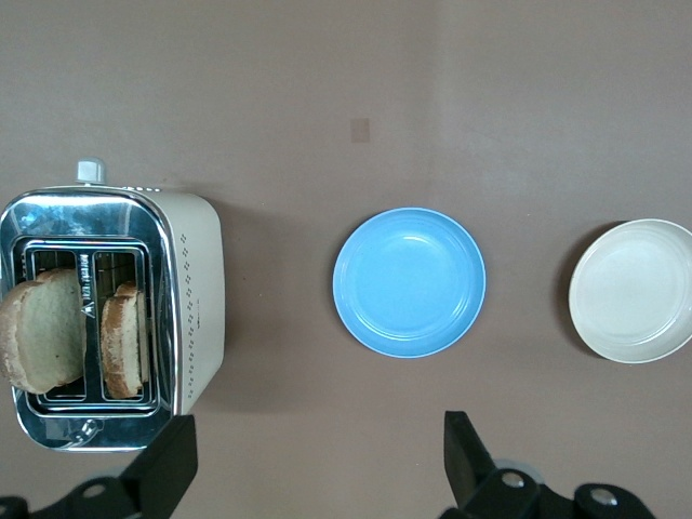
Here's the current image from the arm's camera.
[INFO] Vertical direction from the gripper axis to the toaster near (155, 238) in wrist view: up
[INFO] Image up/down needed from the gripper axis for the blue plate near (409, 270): up
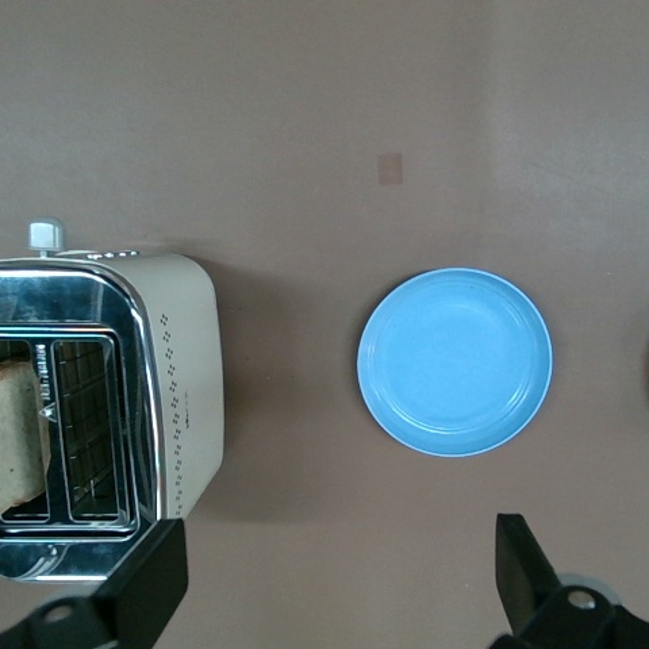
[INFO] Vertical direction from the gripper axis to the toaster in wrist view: up
